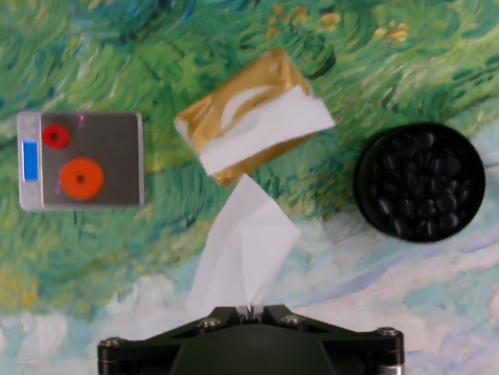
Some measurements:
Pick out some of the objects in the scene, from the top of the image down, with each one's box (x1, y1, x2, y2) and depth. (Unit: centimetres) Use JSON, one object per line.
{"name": "gold tissue pack", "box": [175, 49, 334, 186], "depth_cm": 47.3}
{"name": "silver digital scale", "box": [17, 112, 144, 212], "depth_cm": 50.4}
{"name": "black round bowl", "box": [353, 123, 485, 243], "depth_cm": 50.3}
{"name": "red ring", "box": [42, 124, 71, 150], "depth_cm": 50.4}
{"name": "black pebble", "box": [415, 132, 435, 149], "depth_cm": 50.6}
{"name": "black pebble", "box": [394, 141, 416, 159], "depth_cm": 50.2}
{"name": "black pebble", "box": [383, 154, 399, 171], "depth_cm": 50.0}
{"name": "black pebble", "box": [446, 156, 460, 176], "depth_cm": 51.0}
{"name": "orange disc", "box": [60, 157, 104, 201], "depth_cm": 50.2}
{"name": "black pebble", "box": [430, 157, 447, 175], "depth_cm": 50.8}
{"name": "black pebble", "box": [427, 177, 443, 196], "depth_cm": 50.5}
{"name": "black pebble", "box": [436, 193, 457, 213], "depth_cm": 50.7}
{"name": "black pebble", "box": [378, 197, 393, 216], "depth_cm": 50.5}
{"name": "black pebble", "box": [395, 199, 414, 218], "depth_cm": 50.6}
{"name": "black pebble", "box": [417, 200, 436, 218], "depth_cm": 50.9}
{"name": "black pebble", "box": [439, 213, 459, 231], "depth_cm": 50.8}
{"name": "black pebble", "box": [391, 218, 409, 237], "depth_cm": 50.8}
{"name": "black pebble", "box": [417, 220, 438, 240], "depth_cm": 50.9}

